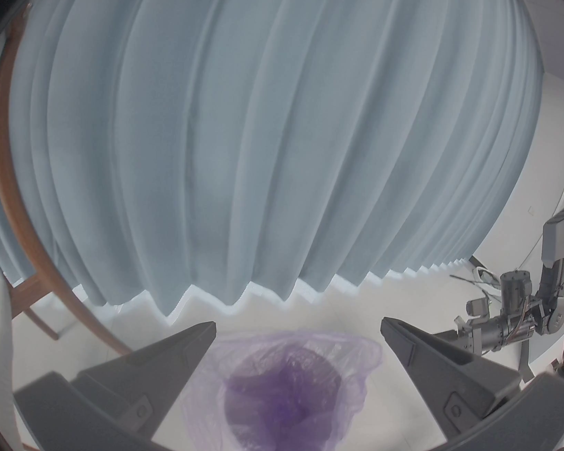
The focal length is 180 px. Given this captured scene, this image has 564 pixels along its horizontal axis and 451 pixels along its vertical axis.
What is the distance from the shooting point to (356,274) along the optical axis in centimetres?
71.4

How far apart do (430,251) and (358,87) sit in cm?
107.6

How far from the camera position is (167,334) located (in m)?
0.43

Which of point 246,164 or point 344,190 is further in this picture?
point 344,190

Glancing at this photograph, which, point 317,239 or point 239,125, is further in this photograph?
point 317,239

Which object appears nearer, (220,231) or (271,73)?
(271,73)

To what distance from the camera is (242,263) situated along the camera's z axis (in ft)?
1.57

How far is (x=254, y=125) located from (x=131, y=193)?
23.8 centimetres

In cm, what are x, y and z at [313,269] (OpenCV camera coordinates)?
(11.3, 16.0, 63.2)

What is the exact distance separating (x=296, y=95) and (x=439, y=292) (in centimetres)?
134.3

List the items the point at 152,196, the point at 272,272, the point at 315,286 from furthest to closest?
the point at 315,286 → the point at 272,272 → the point at 152,196

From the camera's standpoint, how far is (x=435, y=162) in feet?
1.45

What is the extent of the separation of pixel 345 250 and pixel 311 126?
1.255 ft

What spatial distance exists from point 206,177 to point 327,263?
18.07 inches

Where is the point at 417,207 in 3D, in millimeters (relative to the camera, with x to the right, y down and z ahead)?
(573, -84, 639)

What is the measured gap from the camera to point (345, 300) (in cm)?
70.6

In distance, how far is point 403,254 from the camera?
0.84 metres

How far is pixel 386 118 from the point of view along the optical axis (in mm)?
365

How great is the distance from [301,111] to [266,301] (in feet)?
1.97

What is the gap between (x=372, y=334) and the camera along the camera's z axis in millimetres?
573

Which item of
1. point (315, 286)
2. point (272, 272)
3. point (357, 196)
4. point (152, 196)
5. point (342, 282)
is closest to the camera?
point (152, 196)

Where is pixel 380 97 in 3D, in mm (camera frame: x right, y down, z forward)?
(239, -325, 354)

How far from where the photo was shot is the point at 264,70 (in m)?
0.22
